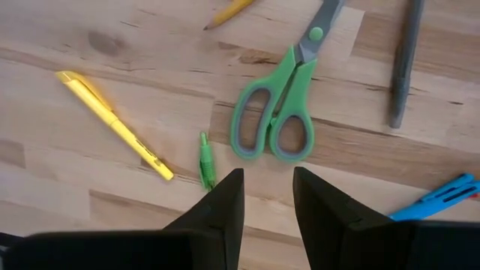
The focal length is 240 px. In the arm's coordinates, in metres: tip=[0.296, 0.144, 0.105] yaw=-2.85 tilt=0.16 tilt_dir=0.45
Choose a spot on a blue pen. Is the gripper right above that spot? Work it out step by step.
Blue pen: at (439, 198)
Spot straight below the gripper: (277, 112)
Gap right in the image ≈ 0.152 m
Gap up in the image ≈ -0.078 m
Image right, in the arm's axes = (cos(yaw), sin(yaw)) = (cos(-2.85), sin(-2.85)) = (-0.958, -0.287)
Image up, in the arm's axes = (-sin(yaw), cos(yaw)) = (0.287, -0.958)
Move = gap right × image right + gap up × image up = 0.152 × (-0.958, -0.287) + (-0.078) × (0.287, -0.958) = (-0.168, 0.031) m
New position = tip + move = (0.296, 0.144) + (-0.168, 0.031) = (0.128, 0.175) m
Length of the move = √((-0.168)² + 0.031²) = 0.171 m
Lined up (within 0.02 m)? 0.171 ≥ 0.02, so no
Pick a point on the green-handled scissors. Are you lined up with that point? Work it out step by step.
Green-handled scissors: at (279, 112)
Spot straight below the gripper: (277, 112)
Gap right in the image ≈ 0.002 m
Gap up in the image ≈ -0.001 m
Image right, in the arm's axes = (cos(yaw), sin(yaw)) = (cos(-2.85), sin(-2.85)) = (-0.958, -0.287)
Image up, in the arm's axes = (-sin(yaw), cos(yaw)) = (0.287, -0.958)
Move = gap right × image right + gap up × image up = 0.002 × (-0.958, -0.287) + (-0.001) × (0.287, -0.958) = (-0.002, 0.000) m
New position = tip + move = (0.296, 0.144) + (-0.002, 0.000) = (0.294, 0.144) m
Length of the move = √((-0.002)² + 0.000²) = 0.002 m
Lined up (within 0.02 m)? 0.002 < 0.02, so yes
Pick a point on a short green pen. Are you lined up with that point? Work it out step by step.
Short green pen: at (205, 160)
Spot straight below the gripper: (277, 112)
Gap right in the image ≈ -0.064 m
Gap up in the image ≈ -0.049 m
Image right, in the arm's axes = (cos(yaw), sin(yaw)) = (cos(-2.85), sin(-2.85)) = (-0.958, -0.287)
Image up, in the arm's axes = (-sin(yaw), cos(yaw)) = (0.287, -0.958)
Move = gap right × image right + gap up × image up = -0.064 × (-0.958, -0.287) + (-0.049) × (0.287, -0.958) = (0.047, 0.065) m
New position = tip + move = (0.296, 0.144) + (0.047, 0.065) = (0.343, 0.209) m
Length of the move = √(0.047² + 0.065²) = 0.080 m
Lined up (within 0.02 m)? 0.080 ≥ 0.02, so no
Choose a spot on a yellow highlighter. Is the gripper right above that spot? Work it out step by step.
Yellow highlighter: at (113, 123)
Spot straight below the gripper: (277, 112)
Gap right in the image ≈ -0.150 m
Gap up in the image ≈ -0.015 m
Image right, in the arm's axes = (cos(yaw), sin(yaw)) = (cos(-2.85), sin(-2.85)) = (-0.958, -0.287)
Image up, in the arm's axes = (-sin(yaw), cos(yaw)) = (0.287, -0.958)
Move = gap right × image right + gap up × image up = -0.150 × (-0.958, -0.287) + (-0.015) × (0.287, -0.958) = (0.139, 0.057) m
New position = tip + move = (0.296, 0.144) + (0.139, 0.057) = (0.435, 0.201) m
Length of the move = √(0.139² + 0.057²) = 0.150 m
Lined up (within 0.02 m)? 0.150 ≥ 0.02, so no
